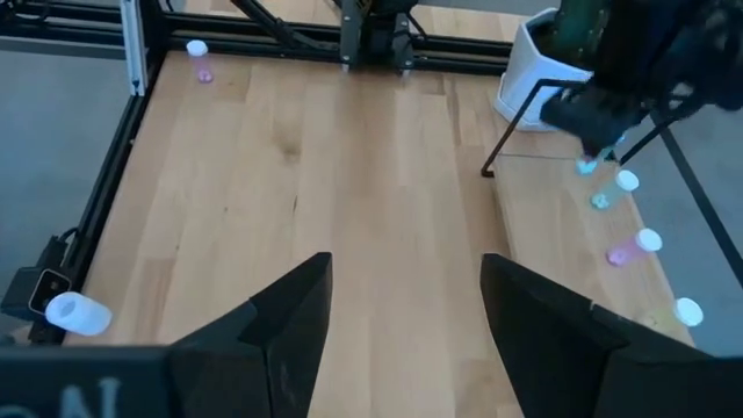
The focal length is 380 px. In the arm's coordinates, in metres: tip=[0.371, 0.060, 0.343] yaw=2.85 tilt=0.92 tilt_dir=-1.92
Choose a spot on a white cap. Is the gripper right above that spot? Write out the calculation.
White cap: pixel (687, 311)
Where the gripper would land: (351, 392)
Gap right in the image ≈ 0.342 m
Gap up in the image ≈ 0.070 m
Image right, in the arm's axes = (cos(yaw), sin(yaw)) = (cos(2.85), sin(2.85)) = (-0.958, 0.287)
Image up, in the arm's axes = (-sin(yaw), cos(yaw)) = (-0.287, -0.958)
Move = gap right × image right + gap up × image up = 0.342 × (-0.958, 0.287) + 0.070 × (-0.287, -0.958) = (-0.348, 0.031) m
Target = tip + move = (0.371, 0.060) + (-0.348, 0.031) = (0.023, 0.091) m
Length of the move = √((-0.348)² + 0.031²) = 0.349 m
Lined up (within 0.02 m)? 0.349 ≥ 0.02, so no
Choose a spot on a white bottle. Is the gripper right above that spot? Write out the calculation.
White bottle: pixel (73, 312)
Where the gripper would land: (351, 392)
Gap right in the image ≈ -0.274 m
Gap up in the image ≈ 0.058 m
Image right, in the arm's axes = (cos(yaw), sin(yaw)) = (cos(2.85), sin(2.85)) = (-0.958, 0.287)
Image up, in the arm's axes = (-sin(yaw), cos(yaw)) = (-0.287, -0.958)
Move = gap right × image right + gap up × image up = -0.274 × (-0.958, 0.287) + 0.058 × (-0.287, -0.958) = (0.246, -0.134) m
Target = tip + move = (0.371, 0.060) + (0.246, -0.134) = (0.617, -0.074) m
Length of the move = √(0.246² + (-0.134)²) = 0.280 m
Lined up (within 0.02 m)? 0.280 ≥ 0.02, so no
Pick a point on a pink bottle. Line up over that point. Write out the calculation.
Pink bottle: pixel (643, 244)
Where the gripper would land: (351, 392)
Gap right in the image ≈ 0.322 m
Gap up in the image ≈ 0.146 m
Image right, in the arm's axes = (cos(yaw), sin(yaw)) = (cos(2.85), sin(2.85)) = (-0.958, 0.287)
Image up, in the arm's axes = (-sin(yaw), cos(yaw)) = (-0.287, -0.958)
Move = gap right × image right + gap up × image up = 0.322 × (-0.958, 0.287) + 0.146 × (-0.287, -0.958) = (-0.350, -0.047) m
Target = tip + move = (0.371, 0.060) + (-0.350, -0.047) = (0.021, 0.013) m
Length of the move = √((-0.350)² + (-0.047)²) = 0.353 m
Already lined up (within 0.02 m)? 0.353 ≥ 0.02, so no
